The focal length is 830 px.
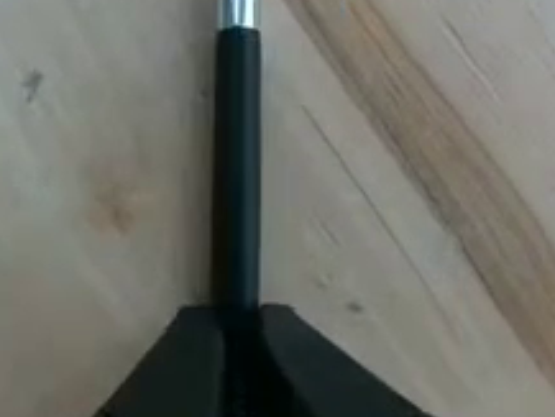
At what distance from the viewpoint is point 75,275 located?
0.344ft

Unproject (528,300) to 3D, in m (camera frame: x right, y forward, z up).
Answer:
(0.033, 0.117, -0.012)

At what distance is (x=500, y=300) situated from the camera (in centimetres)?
11.6

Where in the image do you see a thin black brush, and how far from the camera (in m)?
[234,141], 0.106 m

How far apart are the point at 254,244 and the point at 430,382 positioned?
0.030m

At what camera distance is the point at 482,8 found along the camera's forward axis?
0.116 metres

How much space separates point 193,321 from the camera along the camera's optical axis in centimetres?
10.2

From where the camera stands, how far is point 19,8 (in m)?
0.104

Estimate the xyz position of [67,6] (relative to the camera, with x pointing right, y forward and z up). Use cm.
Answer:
(-2.7, 10.6, 2.6)

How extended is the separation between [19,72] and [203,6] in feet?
0.083

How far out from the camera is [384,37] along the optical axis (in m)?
0.113

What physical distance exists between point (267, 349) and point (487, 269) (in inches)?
1.43

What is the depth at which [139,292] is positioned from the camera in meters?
0.106

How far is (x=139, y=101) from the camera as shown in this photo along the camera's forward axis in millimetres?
107
